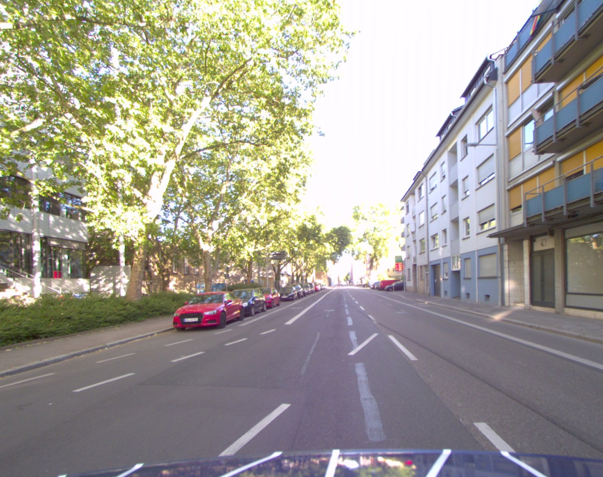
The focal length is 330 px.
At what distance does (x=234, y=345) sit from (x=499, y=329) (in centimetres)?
890

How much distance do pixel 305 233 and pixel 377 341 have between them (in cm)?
2475

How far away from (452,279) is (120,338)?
22.4 m

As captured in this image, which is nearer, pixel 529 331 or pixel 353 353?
pixel 353 353

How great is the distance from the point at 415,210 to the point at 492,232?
2133 centimetres

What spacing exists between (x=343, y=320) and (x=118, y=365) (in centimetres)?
878

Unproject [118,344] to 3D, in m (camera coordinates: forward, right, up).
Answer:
(10.29, -5.49, -3.27)

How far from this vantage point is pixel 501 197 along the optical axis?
55.3ft

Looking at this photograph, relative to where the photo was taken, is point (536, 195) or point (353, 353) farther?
point (536, 195)

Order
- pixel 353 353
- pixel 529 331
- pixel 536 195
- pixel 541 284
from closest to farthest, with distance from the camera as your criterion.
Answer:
1. pixel 353 353
2. pixel 529 331
3. pixel 536 195
4. pixel 541 284

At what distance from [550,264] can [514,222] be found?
3715 millimetres

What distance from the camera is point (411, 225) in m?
40.1

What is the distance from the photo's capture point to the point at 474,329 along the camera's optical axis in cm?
1034

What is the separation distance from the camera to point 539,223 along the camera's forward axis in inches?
450

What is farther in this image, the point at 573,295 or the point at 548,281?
the point at 548,281

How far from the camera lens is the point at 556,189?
12.5m

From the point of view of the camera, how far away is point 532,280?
1378cm

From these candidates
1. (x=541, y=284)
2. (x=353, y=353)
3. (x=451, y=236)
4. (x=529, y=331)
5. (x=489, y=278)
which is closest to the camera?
(x=353, y=353)

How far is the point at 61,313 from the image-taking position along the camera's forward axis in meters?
12.1

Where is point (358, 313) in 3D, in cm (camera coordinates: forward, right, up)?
(1660, 305, -396)

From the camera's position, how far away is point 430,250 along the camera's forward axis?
1221 inches

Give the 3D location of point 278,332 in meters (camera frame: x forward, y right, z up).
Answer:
(11.17, -0.75, -3.30)

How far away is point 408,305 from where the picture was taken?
70.3ft
